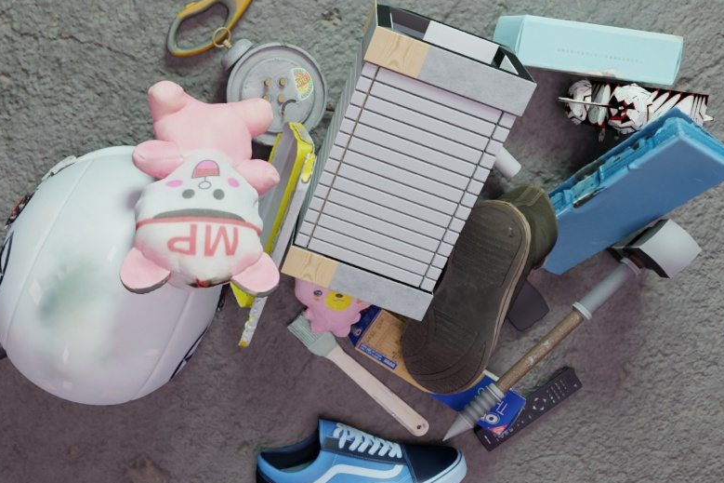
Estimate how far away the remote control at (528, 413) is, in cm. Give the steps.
Edge pixels: (479, 441), (576, 373)
Physical size parallel to the image plane ≈ 14.0 cm
Apparent size = sqrt((576 - 479)^2 + (441 - 373)^2) = 118 px
Focal length ≈ 850 px
Depth = focal length * physical size / apparent size = 850 * 14.0 / 118 = 100.8 cm
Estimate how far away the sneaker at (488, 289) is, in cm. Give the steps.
Edge pixels: (536, 185), (423, 389)
Physical size parallel to the image plane ≈ 24.1 cm
Apparent size = sqrt((536 - 423)^2 + (389 - 185)^2) = 233 px
Depth = focal length * physical size / apparent size = 850 * 24.1 / 233 = 87.9 cm
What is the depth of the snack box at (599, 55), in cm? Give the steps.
Edge pixels: (492, 36), (680, 63)
Physical size parallel to the image plane ≈ 19.7 cm
Apparent size = sqrt((680 - 492)^2 + (63 - 36)^2) = 190 px
Depth = focal length * physical size / apparent size = 850 * 19.7 / 190 = 88.1 cm
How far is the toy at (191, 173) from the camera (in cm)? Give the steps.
Edge pixels: (174, 82), (176, 287)
Physical size parallel to the image plane ≈ 18.7 cm
Apparent size = sqrt((176 - 174)^2 + (287 - 82)^2) = 205 px
Depth = focal length * physical size / apparent size = 850 * 18.7 / 205 = 77.5 cm
